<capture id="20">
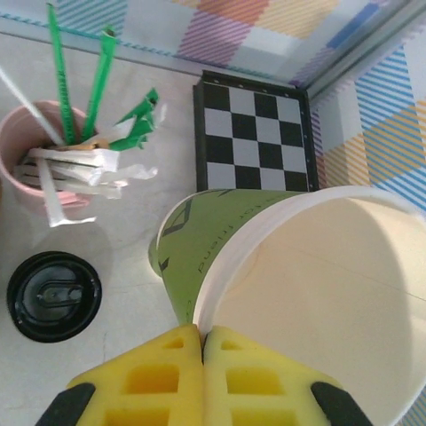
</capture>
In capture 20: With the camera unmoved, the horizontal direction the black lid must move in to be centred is right.
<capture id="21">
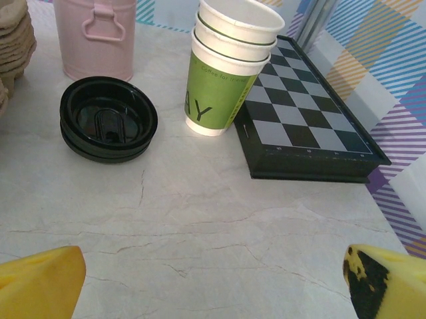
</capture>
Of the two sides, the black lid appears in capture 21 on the left.
